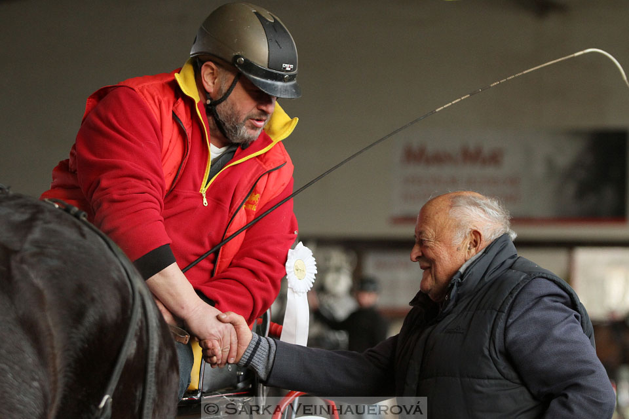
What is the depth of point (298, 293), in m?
5.648
